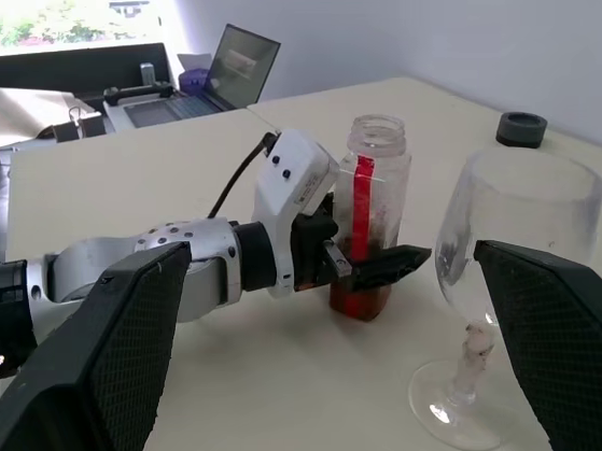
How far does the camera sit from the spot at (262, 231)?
about 0.270 meters
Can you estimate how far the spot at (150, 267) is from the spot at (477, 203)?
about 0.144 meters
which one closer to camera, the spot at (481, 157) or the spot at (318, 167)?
the spot at (481, 157)
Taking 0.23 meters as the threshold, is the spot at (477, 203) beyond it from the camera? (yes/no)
no
